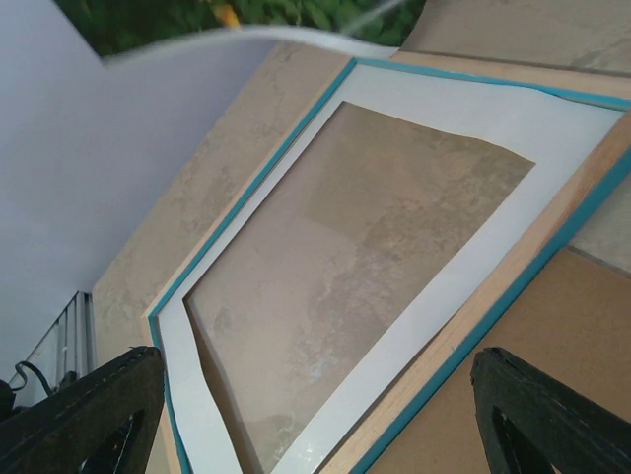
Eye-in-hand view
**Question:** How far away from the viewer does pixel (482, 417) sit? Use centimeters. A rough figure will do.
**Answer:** around 10cm

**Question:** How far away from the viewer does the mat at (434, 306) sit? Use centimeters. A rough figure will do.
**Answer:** around 26cm

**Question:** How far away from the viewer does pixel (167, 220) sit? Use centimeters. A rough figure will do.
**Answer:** around 64cm

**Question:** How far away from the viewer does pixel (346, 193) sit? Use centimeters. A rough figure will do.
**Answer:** around 38cm

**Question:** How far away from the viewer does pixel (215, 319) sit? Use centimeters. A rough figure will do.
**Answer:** around 42cm

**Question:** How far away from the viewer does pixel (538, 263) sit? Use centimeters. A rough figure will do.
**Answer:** around 23cm

